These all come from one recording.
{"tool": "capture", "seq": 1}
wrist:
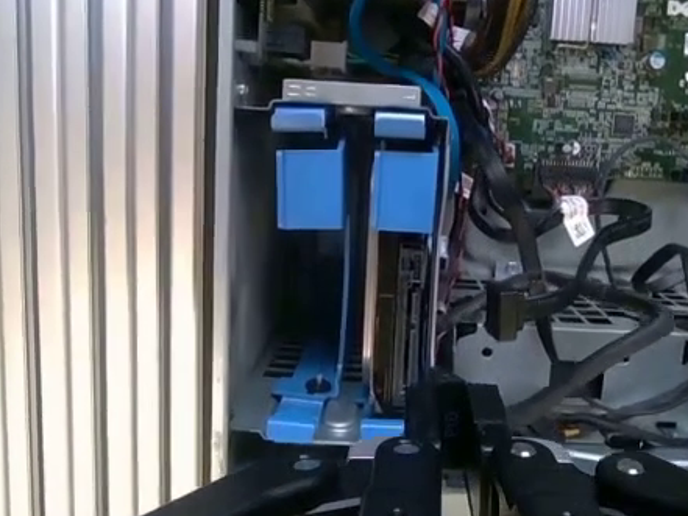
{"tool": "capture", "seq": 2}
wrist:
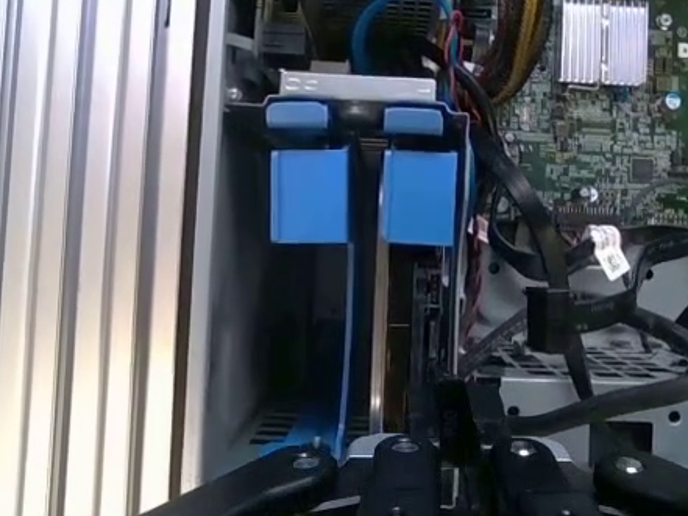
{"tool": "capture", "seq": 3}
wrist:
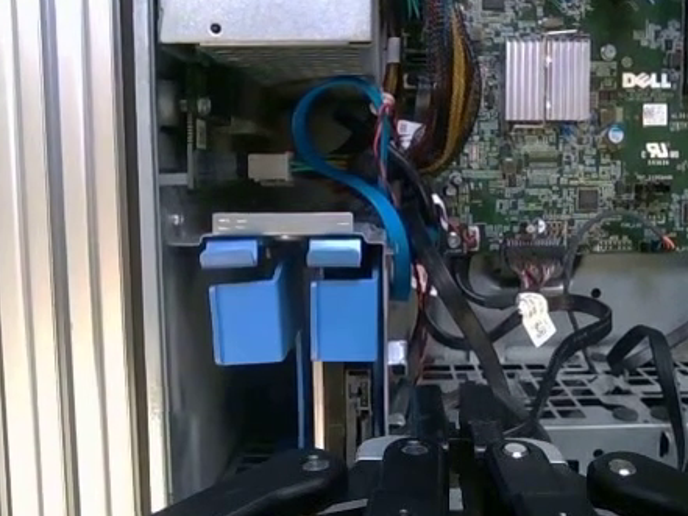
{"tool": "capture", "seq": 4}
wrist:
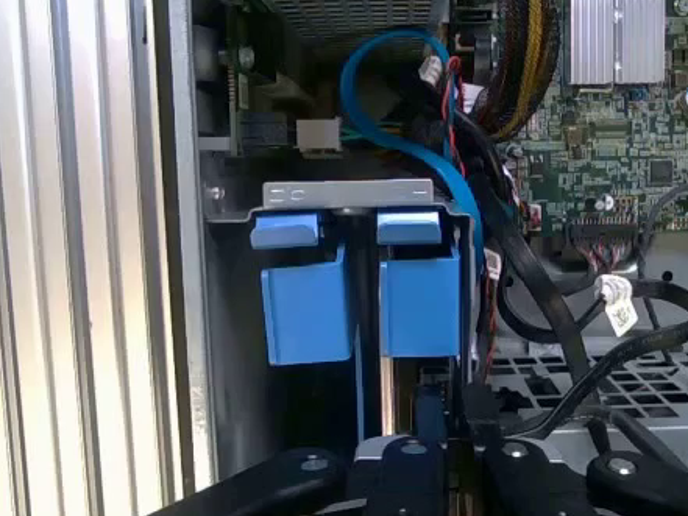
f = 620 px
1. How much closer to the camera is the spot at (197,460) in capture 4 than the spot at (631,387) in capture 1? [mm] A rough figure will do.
99 millimetres.
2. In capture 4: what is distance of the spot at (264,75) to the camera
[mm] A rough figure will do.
182 millimetres.
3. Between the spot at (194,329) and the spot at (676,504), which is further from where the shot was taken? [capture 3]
The spot at (194,329).
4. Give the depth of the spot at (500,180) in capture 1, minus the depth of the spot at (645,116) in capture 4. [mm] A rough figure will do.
-52 millimetres.
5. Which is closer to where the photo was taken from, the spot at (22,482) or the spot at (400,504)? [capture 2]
The spot at (400,504).
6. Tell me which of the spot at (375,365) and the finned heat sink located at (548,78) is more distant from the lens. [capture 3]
The finned heat sink located at (548,78).
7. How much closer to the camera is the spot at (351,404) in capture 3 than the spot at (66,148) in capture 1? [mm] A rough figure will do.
161 millimetres.
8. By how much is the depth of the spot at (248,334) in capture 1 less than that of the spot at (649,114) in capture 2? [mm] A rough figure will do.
40 millimetres.
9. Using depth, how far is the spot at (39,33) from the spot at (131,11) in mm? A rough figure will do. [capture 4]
48 millimetres.
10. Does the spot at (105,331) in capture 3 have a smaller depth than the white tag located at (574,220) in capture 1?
Nope.
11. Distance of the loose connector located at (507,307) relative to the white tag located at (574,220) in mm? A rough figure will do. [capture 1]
96 millimetres.
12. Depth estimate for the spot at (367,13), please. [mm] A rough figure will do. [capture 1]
267 millimetres.
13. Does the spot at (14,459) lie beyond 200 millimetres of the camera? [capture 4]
Yep.
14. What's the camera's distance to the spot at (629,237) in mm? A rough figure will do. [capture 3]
317 millimetres.
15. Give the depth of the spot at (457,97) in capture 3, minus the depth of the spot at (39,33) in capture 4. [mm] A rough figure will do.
-81 millimetres.
